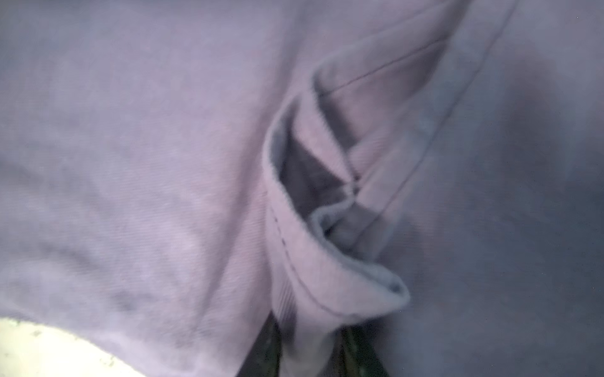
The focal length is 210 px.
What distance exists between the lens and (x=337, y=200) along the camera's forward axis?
0.309ft

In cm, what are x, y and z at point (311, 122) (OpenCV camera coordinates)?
(0.4, -2.7, 9.4)

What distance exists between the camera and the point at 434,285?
92mm

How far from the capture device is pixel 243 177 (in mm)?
95

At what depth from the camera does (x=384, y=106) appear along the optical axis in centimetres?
9.7

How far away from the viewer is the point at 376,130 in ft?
0.311

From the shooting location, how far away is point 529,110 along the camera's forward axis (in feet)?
0.311

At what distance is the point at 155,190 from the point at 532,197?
165 mm

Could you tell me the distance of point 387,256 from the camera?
94 millimetres

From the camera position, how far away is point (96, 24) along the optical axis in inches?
3.89

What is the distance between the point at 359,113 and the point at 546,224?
3.71 inches

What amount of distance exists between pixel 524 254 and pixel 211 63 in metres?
0.159

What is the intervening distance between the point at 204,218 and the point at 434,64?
4.72 inches

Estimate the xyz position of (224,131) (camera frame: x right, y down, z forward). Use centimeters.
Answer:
(-3.4, -2.3, 9.5)

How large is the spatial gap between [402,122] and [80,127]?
0.460 feet

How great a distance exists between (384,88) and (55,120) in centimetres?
14.6

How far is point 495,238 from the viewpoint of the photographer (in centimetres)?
9.2

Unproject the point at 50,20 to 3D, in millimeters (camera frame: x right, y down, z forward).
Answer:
(-110, -69, 99)
